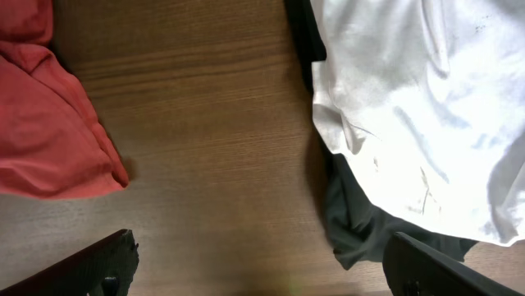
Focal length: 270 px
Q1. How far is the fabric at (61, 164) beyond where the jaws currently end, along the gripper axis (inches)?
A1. 8.0 inches

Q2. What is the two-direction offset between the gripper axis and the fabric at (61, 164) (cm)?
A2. 23.8 centimeters to the left, 7.7 centimeters down

